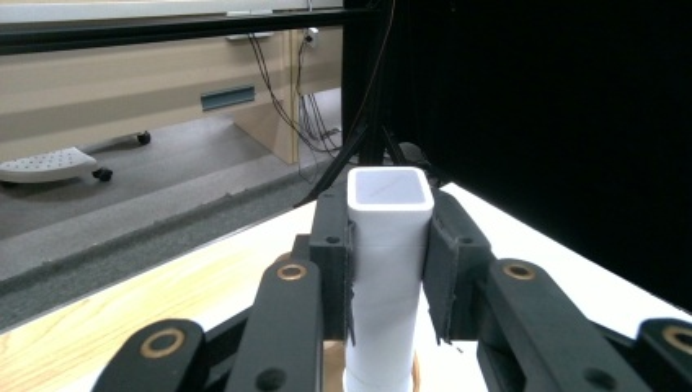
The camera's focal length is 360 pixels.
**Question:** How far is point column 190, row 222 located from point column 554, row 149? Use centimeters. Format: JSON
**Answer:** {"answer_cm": 125.5}

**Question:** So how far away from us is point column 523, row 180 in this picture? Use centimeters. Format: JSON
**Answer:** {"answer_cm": 117.6}

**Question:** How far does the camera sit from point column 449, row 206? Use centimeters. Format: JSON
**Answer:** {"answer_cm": 9.5}

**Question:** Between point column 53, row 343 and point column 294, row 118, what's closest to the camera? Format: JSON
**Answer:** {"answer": "point column 53, row 343"}

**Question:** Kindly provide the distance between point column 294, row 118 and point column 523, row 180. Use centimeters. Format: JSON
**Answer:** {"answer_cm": 91.8}

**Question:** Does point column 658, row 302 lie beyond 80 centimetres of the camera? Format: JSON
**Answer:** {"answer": false}

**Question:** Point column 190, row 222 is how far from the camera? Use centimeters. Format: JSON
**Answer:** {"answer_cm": 131.5}

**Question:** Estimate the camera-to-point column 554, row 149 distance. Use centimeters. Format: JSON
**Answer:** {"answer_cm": 105.7}

